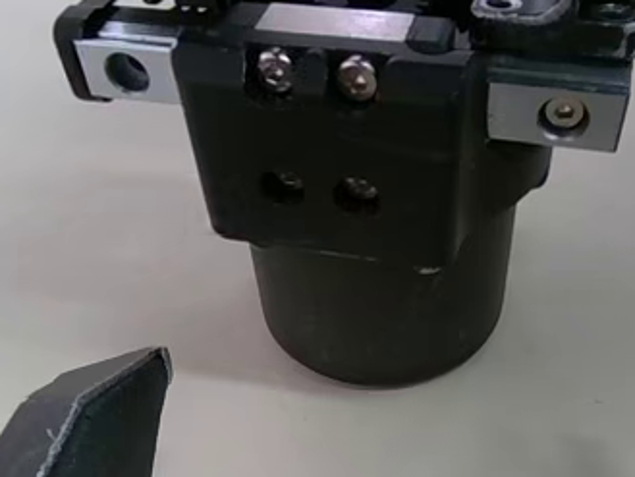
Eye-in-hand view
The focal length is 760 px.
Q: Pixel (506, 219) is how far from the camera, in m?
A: ~0.117 m
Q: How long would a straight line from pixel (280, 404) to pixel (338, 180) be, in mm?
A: ~50 mm
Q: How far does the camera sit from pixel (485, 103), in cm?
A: ~8.8 cm
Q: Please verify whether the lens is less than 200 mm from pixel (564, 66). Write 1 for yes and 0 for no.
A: 1
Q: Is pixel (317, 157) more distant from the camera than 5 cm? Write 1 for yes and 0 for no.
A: 1
